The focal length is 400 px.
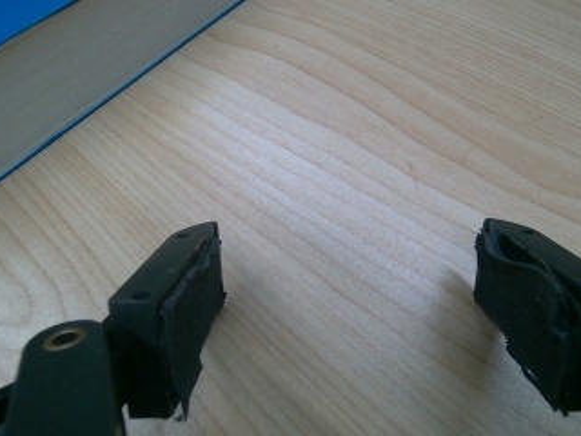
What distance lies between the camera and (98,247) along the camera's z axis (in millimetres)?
116

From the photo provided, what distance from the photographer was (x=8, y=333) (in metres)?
0.105

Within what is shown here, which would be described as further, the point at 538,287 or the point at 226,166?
the point at 226,166

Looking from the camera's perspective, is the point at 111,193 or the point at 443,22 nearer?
the point at 111,193

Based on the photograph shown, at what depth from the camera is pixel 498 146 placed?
127mm

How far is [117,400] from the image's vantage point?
52 mm

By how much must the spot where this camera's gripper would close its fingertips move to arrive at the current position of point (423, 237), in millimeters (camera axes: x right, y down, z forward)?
(22, -1, 0)

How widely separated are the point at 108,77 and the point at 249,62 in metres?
0.050

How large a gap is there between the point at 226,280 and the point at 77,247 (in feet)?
0.147

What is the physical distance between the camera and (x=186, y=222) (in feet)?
0.391

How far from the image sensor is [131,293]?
6.4cm

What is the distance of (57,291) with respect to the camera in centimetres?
11.0

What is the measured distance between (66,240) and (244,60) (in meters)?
0.090

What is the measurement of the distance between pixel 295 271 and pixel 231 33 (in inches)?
4.26

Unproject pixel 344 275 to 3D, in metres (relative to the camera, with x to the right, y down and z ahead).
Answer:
(0.015, 0.016, 0.108)

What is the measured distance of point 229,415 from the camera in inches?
3.62

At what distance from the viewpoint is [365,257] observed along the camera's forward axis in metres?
0.110

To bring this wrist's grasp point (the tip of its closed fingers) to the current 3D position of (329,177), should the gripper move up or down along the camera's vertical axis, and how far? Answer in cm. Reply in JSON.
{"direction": "up", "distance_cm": 1.9}

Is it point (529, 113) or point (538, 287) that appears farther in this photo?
point (529, 113)

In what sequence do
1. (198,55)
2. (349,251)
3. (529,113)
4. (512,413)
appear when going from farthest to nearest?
(198,55)
(529,113)
(349,251)
(512,413)

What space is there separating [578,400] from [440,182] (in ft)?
0.238

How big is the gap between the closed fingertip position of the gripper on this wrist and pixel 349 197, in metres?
0.016

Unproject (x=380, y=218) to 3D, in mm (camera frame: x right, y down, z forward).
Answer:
(27, 0, 116)

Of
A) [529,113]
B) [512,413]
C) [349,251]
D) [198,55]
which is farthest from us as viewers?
[198,55]

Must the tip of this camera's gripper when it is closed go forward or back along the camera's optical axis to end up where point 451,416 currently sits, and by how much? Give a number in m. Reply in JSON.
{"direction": "back", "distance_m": 0.023}

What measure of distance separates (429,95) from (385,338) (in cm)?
9.0

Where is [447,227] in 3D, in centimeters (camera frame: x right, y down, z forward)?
(4.6, 0.3, 11.3)
